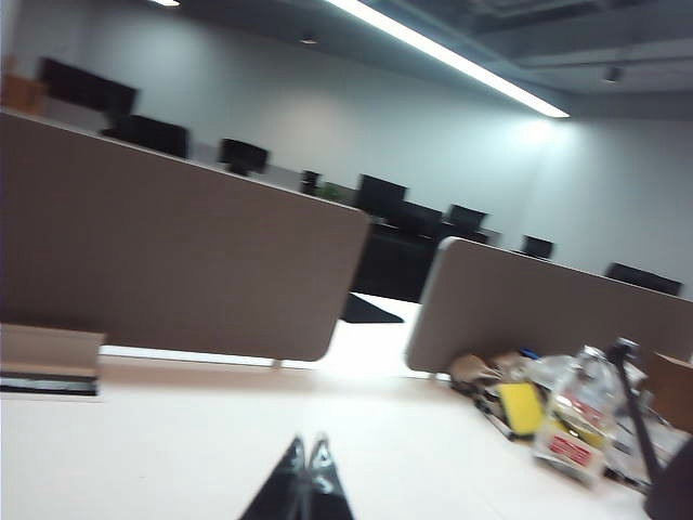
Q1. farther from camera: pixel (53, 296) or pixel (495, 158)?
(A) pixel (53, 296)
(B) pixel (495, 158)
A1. B

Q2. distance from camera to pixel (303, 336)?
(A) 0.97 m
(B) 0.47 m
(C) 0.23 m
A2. A

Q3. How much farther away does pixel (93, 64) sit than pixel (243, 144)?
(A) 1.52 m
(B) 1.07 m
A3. B

